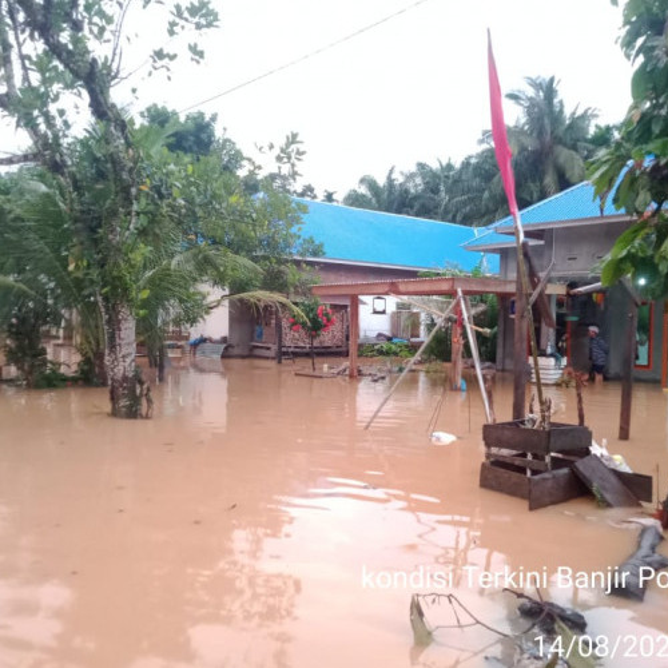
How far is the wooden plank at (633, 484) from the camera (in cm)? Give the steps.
Edge pixels: (616, 476), (652, 476)
Physical size ~ 30.5 cm
Size in pixels = 652 - 616 = 36 px
Focal length ~ 670 px
Depth = focal length * physical size / size in pixels = 670 * 30.5 / 36 = 567.6 cm
